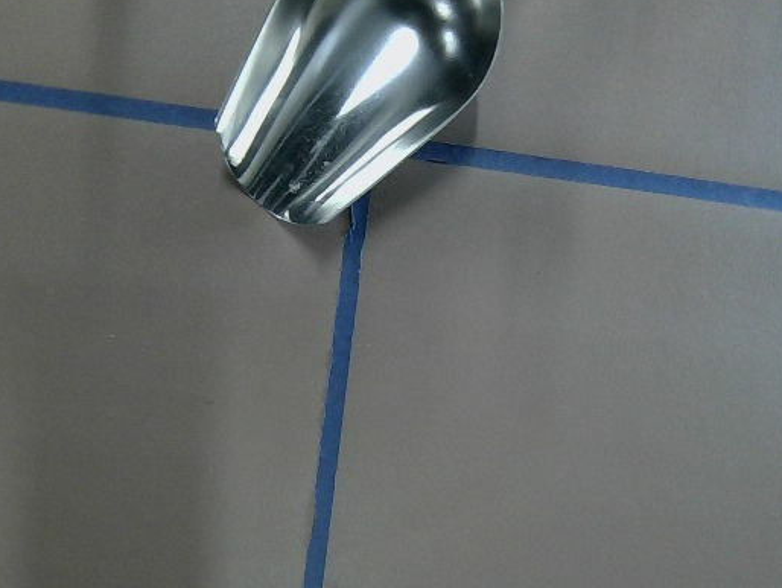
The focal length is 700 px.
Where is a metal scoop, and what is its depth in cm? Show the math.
Location: (356, 75)
Opposite edges: (224, 107), (461, 107)
Span in the image = 461 - 224 = 237 px
True span ≈ 11.2 cm
Distance = focal length × true span / span in the image = 700 × 11.2 / 237 = 33.1 cm
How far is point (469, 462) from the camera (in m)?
0.365
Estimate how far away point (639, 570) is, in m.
0.375
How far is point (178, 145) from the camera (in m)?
0.345
